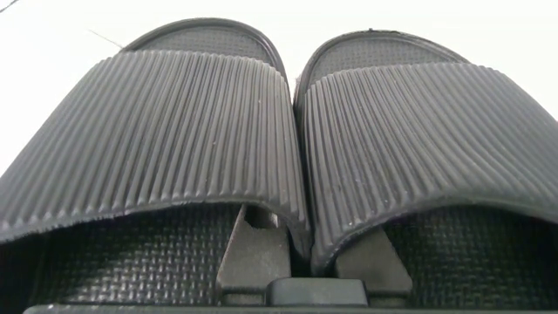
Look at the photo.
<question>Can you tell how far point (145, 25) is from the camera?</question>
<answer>33.8 centimetres.</answer>
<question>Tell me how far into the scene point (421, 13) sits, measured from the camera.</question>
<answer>30.4 centimetres.</answer>
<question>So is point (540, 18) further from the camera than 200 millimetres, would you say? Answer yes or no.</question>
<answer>Yes.</answer>
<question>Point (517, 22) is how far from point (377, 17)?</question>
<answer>13.8 centimetres.</answer>
